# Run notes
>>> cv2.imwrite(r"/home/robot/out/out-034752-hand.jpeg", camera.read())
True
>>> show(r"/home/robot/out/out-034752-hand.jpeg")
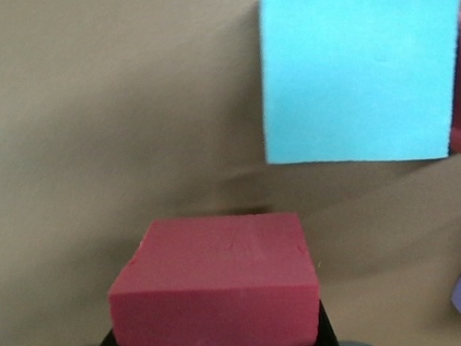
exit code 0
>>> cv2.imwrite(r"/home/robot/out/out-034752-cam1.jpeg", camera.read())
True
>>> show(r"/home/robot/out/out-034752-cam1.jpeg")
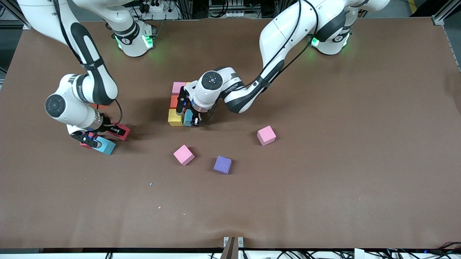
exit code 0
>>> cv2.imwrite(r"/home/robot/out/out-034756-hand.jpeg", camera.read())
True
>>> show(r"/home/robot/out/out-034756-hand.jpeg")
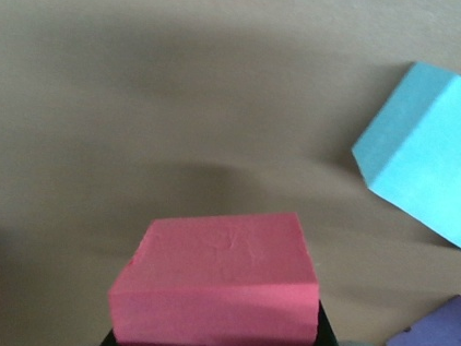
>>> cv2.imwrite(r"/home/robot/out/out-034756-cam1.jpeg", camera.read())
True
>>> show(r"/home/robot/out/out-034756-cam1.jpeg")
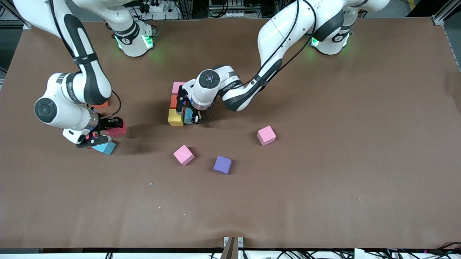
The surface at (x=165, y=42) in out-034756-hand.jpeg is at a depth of 0.225 m.
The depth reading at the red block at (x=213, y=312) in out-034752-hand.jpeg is 0.118 m.
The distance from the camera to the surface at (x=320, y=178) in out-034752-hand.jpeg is 0.199 m.
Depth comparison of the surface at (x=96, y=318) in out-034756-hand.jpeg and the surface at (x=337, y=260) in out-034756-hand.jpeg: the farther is the surface at (x=96, y=318) in out-034756-hand.jpeg.
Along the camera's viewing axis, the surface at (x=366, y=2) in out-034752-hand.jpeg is 0.124 m out.
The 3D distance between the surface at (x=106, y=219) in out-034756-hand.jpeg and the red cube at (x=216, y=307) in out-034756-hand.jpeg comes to 0.163 m.
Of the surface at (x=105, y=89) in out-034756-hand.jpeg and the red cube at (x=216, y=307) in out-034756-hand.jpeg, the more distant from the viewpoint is the surface at (x=105, y=89) in out-034756-hand.jpeg.
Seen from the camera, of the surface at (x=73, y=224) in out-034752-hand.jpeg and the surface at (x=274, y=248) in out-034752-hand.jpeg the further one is the surface at (x=73, y=224) in out-034752-hand.jpeg.
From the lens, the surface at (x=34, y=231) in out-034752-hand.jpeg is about 0.215 m away.
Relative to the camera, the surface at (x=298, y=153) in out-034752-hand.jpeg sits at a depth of 0.139 m.
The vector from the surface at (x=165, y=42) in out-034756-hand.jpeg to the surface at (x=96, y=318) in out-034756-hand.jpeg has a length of 0.192 m.
